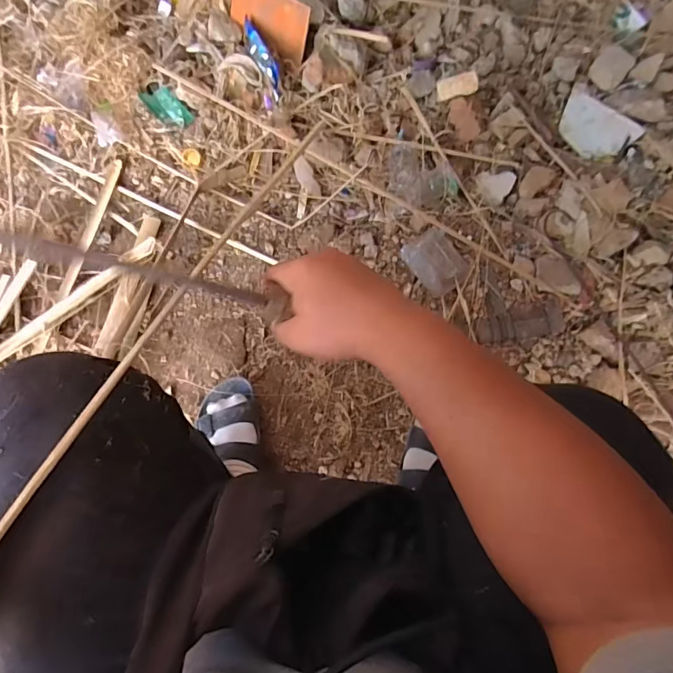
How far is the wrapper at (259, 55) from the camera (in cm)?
91.8
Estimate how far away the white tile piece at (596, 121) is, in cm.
95.6
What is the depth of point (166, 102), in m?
0.921
